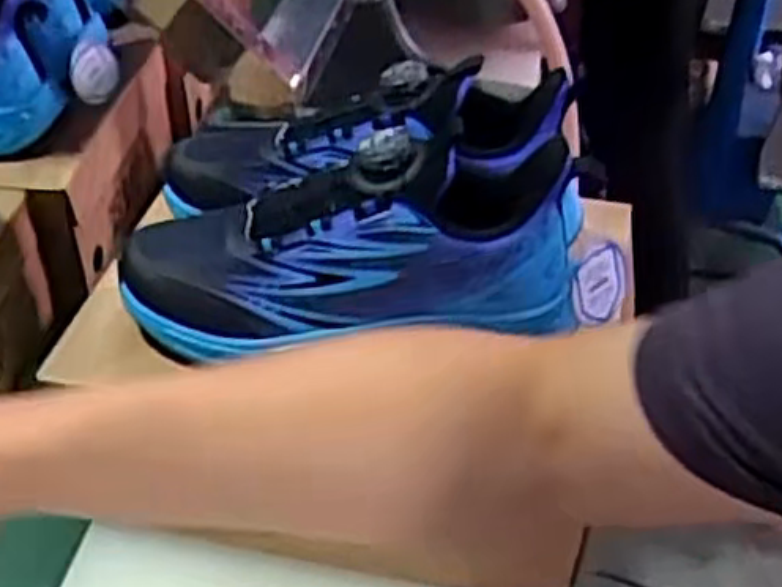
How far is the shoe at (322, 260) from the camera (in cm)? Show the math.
Edge pixels: (119, 260), (580, 220)
True size across the view ≈ 25.3 cm
Size in pixels = √((580 - 119)² + (260 - 220)²) = 463 px
Focal length ≈ 1050 px
Distance from the camera = focal length · true size / size in pixels = 1050 · 25.3 / 463 = 57.4 cm
